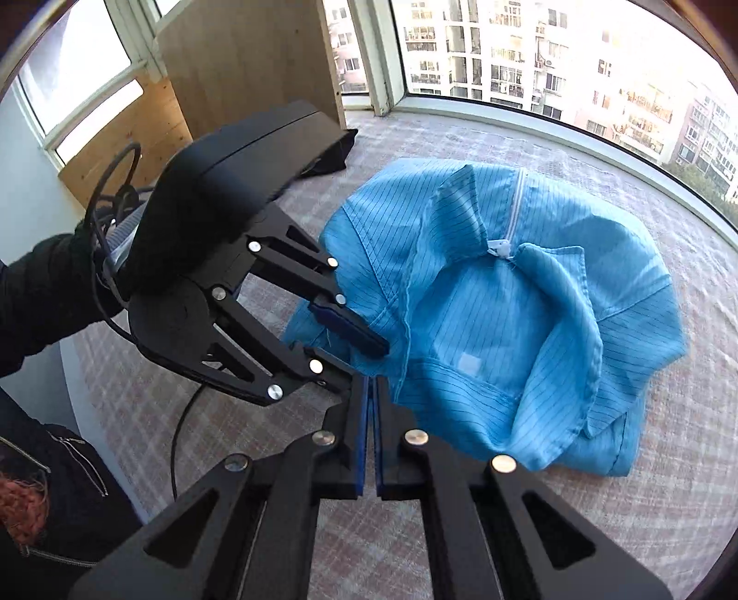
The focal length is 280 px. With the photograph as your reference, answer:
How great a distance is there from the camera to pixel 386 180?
0.256 metres

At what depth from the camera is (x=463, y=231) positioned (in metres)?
0.201

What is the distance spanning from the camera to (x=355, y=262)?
222mm

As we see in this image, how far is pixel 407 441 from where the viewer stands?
0.250ft

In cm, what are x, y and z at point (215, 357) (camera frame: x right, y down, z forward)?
(-8.0, 2.6, 13.1)

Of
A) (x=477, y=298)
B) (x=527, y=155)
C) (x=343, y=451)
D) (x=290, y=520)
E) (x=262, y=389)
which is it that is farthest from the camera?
(x=527, y=155)

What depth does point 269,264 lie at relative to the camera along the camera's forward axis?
0.164m

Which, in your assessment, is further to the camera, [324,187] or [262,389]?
[324,187]

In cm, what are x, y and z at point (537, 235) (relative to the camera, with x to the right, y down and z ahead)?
(14.4, -6.2, 20.9)

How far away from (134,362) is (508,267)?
46.4 cm

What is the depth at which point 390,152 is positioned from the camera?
401mm

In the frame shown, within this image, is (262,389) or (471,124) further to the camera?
(471,124)

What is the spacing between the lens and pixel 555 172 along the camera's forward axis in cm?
32.7

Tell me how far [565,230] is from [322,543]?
0.341m

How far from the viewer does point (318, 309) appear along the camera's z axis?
17.6 cm

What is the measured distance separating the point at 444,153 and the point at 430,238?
0.269 m

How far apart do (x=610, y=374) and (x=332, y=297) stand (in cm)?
22.9

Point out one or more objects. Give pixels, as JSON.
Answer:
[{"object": "black sleeve", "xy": [42, 296]}]
